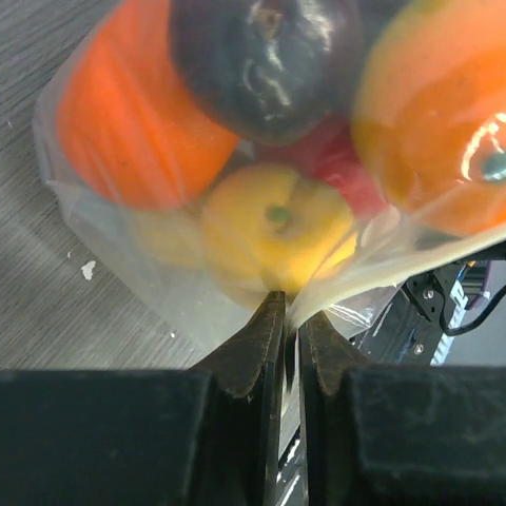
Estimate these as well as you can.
sideways move needed to align with the fruit near 469,111? [meters] Return JSON. Positive means right.
=> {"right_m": 0.045}
sideways move needed to align with the bag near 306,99? [meters] Return JSON. Count right as positive.
=> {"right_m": 0.005}
What distance along the pointing axis separates the jaws from the fruit near 469,111? [meters] Return JSON.
=> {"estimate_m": 0.010}
Along the approach direction, how far is the bag past the fingertips? [meters] Return JSON.
=> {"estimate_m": 0.032}
